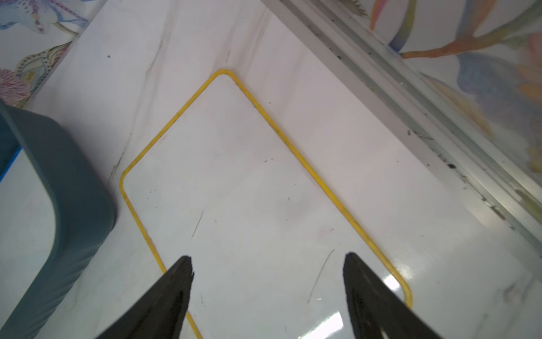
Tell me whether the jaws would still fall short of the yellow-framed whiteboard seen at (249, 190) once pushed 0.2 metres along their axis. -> Nope.
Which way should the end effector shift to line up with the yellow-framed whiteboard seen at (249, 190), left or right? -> left
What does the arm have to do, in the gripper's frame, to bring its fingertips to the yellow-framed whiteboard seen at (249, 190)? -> 0.019 metres left, 0.036 metres down, 0.120 metres forward.
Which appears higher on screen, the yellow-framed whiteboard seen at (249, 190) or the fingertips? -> The yellow-framed whiteboard seen at (249, 190).
